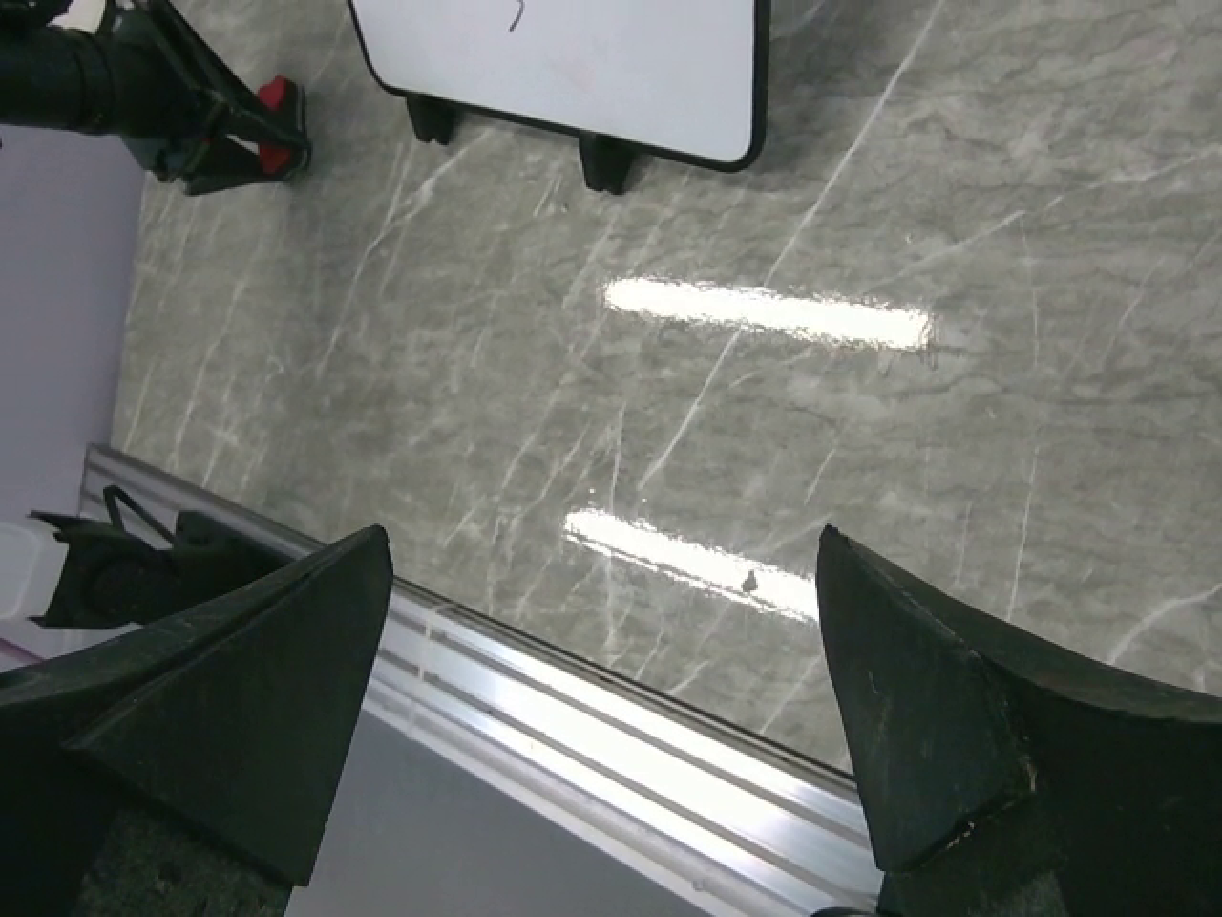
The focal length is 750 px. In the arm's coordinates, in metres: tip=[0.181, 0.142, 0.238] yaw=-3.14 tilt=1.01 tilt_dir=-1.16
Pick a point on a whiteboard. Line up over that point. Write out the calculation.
Whiteboard: at (659, 75)
Spot straight below the gripper: (893, 502)
Error right in the picture: about -0.096 m
Error up in the picture: about 0.204 m
Picture right, in the arm's axes = (cos(yaw), sin(yaw)) = (cos(-3.14), sin(-3.14)) = (-1.000, -0.002)
Picture up, in the arm's axes = (-sin(yaw), cos(yaw)) = (0.002, -1.000)
Move = error right * picture right + error up * picture up = -0.096 * (-1.000, -0.002) + 0.204 * (0.002, -1.000) = (0.096, -0.204) m
Target = tip + move = (0.181, 0.142) + (0.096, -0.204) = (0.277, -0.062) m
Length of the move = sqrt(0.096^2 + (-0.204)^2) = 0.225 m
Lined up already (within 0.02 m)? 0.225 >= 0.02, so no
